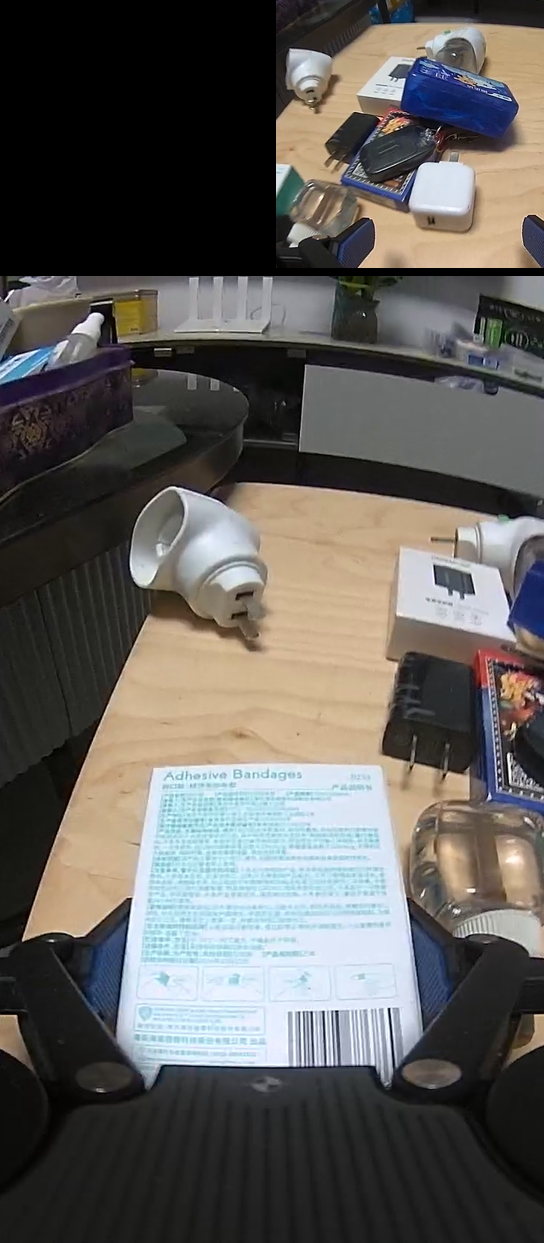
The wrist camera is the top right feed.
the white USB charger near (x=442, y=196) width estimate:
4.3cm
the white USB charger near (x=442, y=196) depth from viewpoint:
18.5cm
